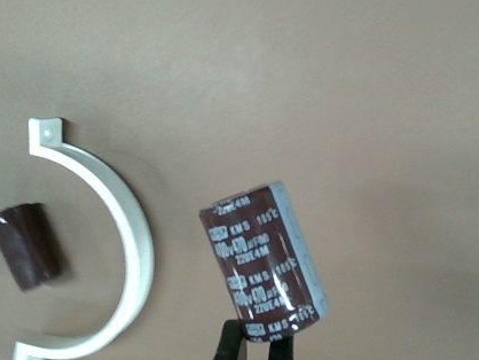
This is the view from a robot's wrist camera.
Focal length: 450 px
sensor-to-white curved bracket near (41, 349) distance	33.3 centimeters
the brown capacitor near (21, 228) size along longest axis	5.9 centimeters
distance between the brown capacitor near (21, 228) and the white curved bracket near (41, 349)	9.3 centimeters
